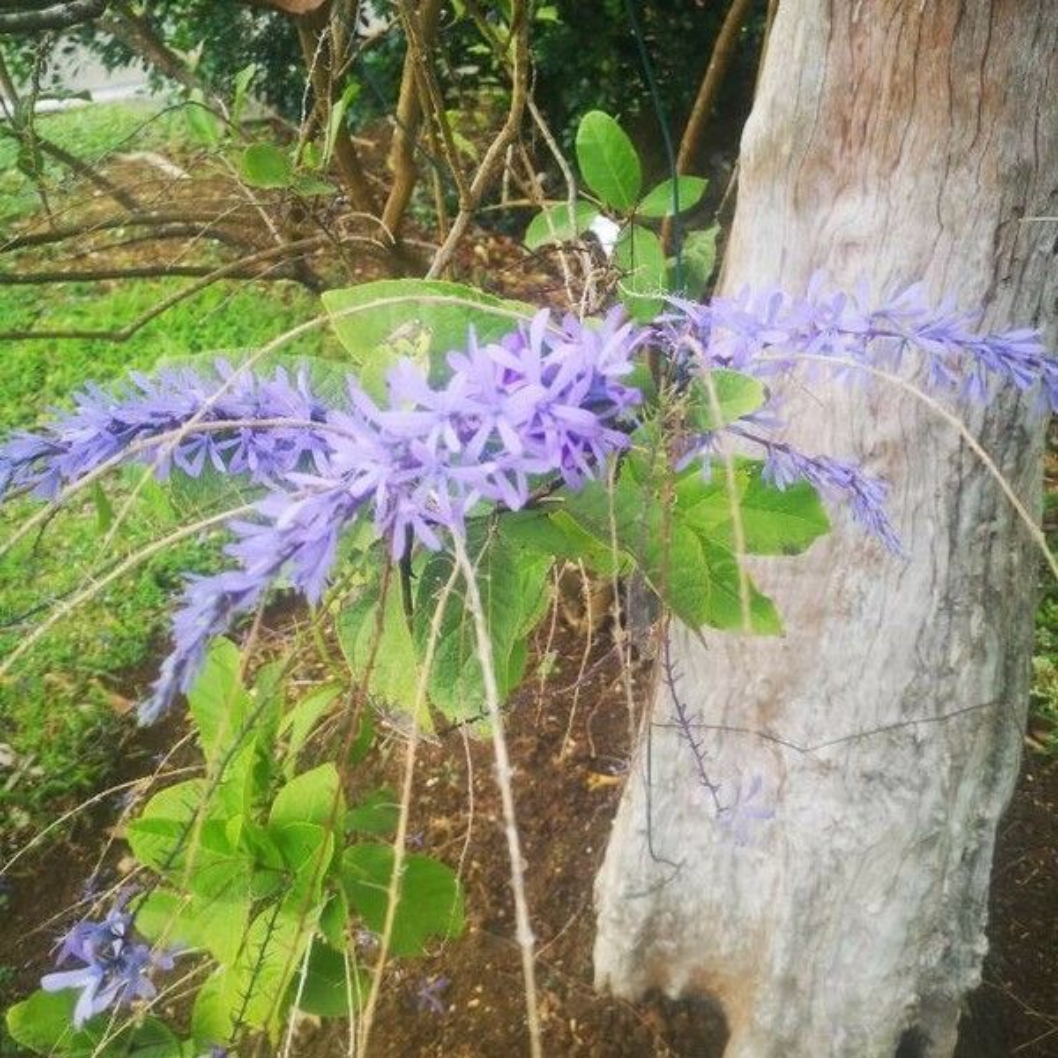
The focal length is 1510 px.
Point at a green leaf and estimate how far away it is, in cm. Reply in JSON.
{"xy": [415, 323], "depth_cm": 81.9}
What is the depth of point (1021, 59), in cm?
121.1
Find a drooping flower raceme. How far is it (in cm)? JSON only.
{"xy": [424, 466], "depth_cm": 66.2}
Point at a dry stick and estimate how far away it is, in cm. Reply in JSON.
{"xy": [402, 817], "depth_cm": 65.7}
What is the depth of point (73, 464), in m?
0.79
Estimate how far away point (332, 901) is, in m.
1.18
